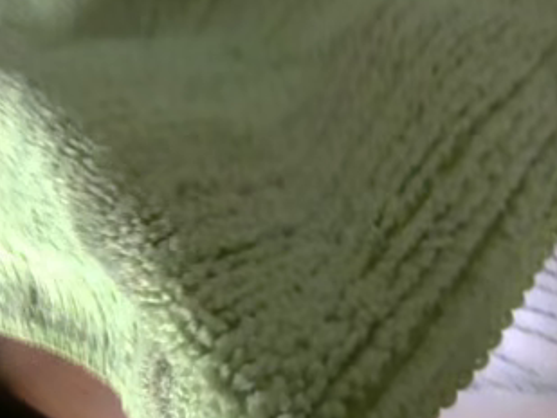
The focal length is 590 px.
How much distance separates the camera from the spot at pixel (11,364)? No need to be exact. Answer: 453 millimeters
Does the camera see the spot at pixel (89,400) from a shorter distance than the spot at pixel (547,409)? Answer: No
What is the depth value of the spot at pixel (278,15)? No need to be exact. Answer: 182 millimeters
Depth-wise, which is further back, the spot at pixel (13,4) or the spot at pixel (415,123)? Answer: The spot at pixel (13,4)
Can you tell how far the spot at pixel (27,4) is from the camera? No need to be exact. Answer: 244 millimeters
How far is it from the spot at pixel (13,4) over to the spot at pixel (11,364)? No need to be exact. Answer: 303 millimeters
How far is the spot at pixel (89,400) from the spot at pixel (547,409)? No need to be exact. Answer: 312 millimeters
